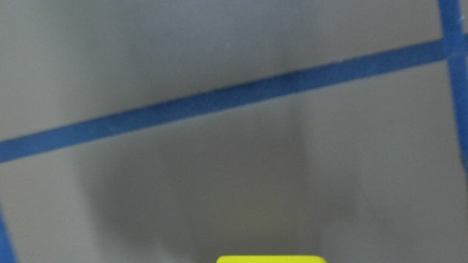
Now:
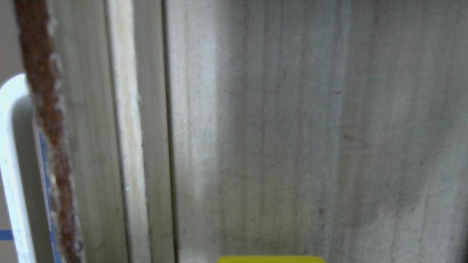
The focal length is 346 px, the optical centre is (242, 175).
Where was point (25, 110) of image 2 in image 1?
out of view
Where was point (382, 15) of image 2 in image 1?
out of view
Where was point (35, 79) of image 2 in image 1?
moved
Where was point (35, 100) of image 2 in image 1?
out of view
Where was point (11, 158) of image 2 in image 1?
out of view
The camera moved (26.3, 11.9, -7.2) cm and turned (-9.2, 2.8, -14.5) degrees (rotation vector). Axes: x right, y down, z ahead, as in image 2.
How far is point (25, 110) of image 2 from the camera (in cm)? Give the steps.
In image 1: out of view, so can't triangulate
Estimated depth ≈ 11.8 cm
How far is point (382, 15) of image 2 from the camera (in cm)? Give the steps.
In image 1: out of view, so can't triangulate
Estimated depth ≈ 13.8 cm
